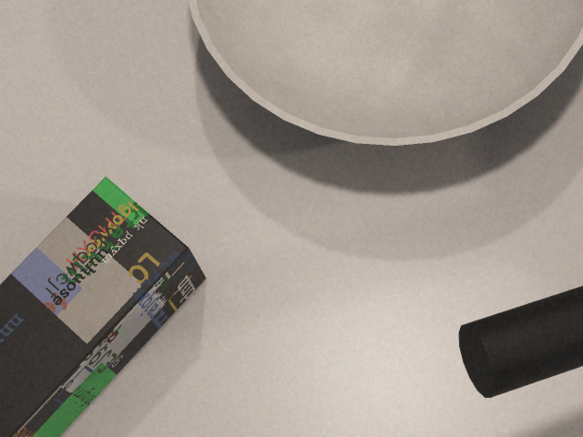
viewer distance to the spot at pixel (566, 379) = 41.8 cm
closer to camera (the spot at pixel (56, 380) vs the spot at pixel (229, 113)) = The spot at pixel (56, 380)
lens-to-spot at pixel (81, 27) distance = 48.5 cm
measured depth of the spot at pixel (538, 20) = 44.9 cm
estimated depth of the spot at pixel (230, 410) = 42.5 cm
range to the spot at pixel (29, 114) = 47.3 cm
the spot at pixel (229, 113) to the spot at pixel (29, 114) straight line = 8.7 cm
